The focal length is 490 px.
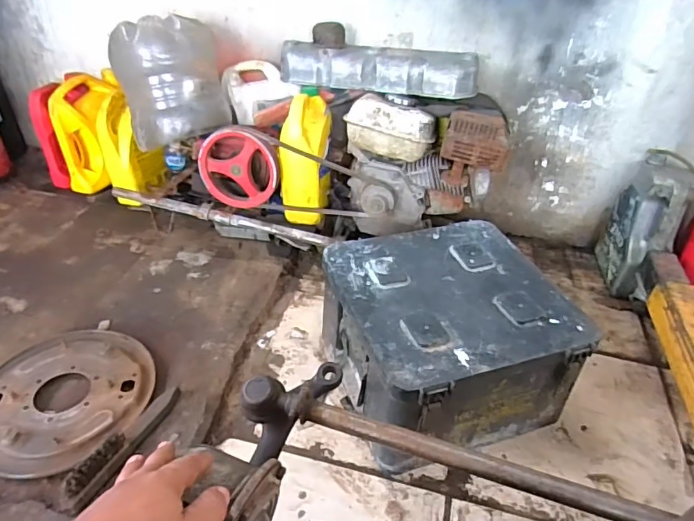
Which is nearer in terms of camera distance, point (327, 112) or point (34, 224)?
point (327, 112)

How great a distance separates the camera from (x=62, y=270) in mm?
1134

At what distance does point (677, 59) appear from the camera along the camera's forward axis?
1000 millimetres

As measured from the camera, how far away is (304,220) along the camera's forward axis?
1176 mm

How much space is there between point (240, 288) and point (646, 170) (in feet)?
3.08

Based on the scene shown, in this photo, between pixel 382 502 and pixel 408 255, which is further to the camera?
pixel 408 255

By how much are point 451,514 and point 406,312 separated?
1.050 feet

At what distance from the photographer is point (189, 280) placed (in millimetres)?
1132

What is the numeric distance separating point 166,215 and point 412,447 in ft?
3.02

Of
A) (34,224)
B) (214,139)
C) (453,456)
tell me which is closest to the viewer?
(453,456)

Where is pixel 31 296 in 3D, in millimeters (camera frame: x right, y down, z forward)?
(-678, 76, 1062)

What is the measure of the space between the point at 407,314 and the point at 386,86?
1.796 ft

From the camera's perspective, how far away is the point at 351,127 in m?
1.05

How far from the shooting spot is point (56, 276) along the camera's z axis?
1118 mm

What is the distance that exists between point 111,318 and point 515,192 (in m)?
1.02

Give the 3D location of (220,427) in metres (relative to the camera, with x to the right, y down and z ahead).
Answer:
(-0.219, 0.288, 0.853)

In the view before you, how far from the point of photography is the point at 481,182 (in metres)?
1.08

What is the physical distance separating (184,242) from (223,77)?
42.1cm

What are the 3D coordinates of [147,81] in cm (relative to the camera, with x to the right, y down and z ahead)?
(-44.0, -39.4, 108.9)

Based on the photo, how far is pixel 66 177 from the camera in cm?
133.0

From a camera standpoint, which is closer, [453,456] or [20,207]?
[453,456]

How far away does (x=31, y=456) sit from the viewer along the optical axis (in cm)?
77.1

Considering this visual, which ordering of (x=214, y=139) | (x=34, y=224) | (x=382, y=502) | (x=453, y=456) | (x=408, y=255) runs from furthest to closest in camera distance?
(x=34, y=224), (x=214, y=139), (x=408, y=255), (x=382, y=502), (x=453, y=456)
